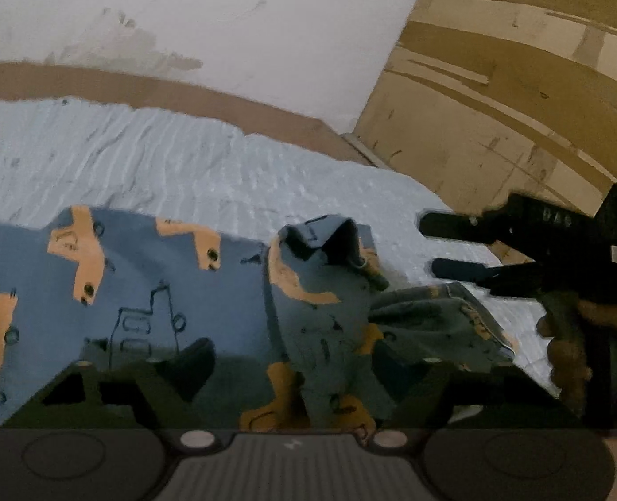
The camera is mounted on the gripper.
<question>How far is the light-blue quilted bed at pixel x=168, y=157 from me, looking through this camera? (in cm) No need to be exact. Leave out the unit.</question>
<answer>37</answer>
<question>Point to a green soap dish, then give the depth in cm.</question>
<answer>can't see any green soap dish</answer>
